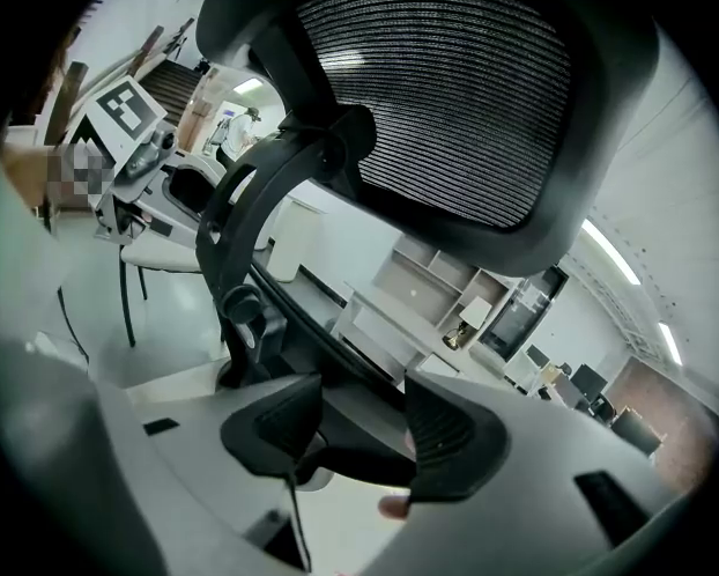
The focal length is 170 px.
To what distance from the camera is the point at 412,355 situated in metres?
1.35

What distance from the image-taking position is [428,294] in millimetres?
1309

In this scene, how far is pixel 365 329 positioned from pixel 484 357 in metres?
3.42

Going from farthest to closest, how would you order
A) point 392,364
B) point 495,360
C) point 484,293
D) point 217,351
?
point 495,360 → point 392,364 → point 484,293 → point 217,351

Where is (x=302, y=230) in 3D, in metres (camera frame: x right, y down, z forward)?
(-0.495, -0.496, 1.434)

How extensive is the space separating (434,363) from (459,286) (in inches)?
22.98

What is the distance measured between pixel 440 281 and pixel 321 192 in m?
1.48

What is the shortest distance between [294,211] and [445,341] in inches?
60.61

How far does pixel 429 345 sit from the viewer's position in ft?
3.17

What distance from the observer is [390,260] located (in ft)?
4.62

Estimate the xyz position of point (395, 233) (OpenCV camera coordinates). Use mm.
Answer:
(300, -454, 1391)

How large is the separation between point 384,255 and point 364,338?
0.73 m

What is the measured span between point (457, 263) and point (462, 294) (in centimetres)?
22.8

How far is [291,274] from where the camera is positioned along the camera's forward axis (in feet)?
5.30

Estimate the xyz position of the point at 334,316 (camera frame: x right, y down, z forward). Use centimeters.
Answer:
(-23.0, 26.3, 159.4)

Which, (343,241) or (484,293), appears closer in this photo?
(484,293)

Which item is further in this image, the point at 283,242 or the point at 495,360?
the point at 495,360

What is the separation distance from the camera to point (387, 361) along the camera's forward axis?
4.409 ft

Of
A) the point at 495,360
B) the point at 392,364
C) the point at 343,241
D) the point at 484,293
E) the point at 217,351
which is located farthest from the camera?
the point at 495,360

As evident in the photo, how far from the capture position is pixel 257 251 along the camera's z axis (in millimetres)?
1821

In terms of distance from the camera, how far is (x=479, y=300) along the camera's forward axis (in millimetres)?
998

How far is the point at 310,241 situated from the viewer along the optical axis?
1573 millimetres

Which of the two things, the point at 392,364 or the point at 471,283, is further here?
the point at 392,364
